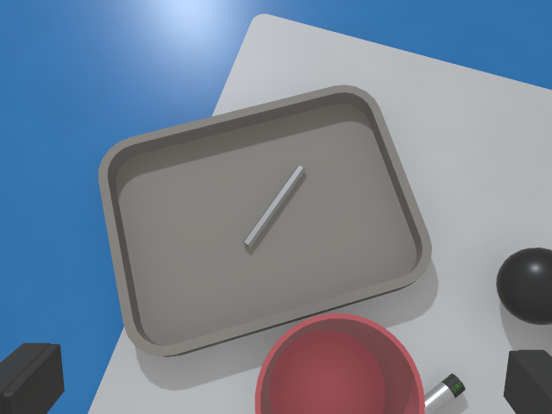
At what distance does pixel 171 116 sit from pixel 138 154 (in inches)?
1.86

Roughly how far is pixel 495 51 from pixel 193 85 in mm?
287

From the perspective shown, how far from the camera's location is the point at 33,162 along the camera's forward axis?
42.5 cm

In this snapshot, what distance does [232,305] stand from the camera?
374 mm

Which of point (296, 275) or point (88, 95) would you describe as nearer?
point (296, 275)

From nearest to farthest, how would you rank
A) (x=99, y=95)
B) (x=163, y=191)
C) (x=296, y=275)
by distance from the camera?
(x=296, y=275) < (x=163, y=191) < (x=99, y=95)

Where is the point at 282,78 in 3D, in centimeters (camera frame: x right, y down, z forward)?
(0.6, -11.9, 44.0)

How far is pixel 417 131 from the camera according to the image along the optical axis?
418 millimetres

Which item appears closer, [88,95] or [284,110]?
[284,110]

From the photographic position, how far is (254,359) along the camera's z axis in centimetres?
36.4

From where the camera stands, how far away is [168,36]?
18.16 inches

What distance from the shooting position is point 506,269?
0.34 m

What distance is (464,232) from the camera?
1.274ft

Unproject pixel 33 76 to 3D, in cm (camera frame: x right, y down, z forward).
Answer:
(-22.4, -12.1, 45.2)

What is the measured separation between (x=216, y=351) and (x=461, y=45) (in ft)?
1.17

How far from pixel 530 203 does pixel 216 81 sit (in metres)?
0.30

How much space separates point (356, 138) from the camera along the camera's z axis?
0.41 metres
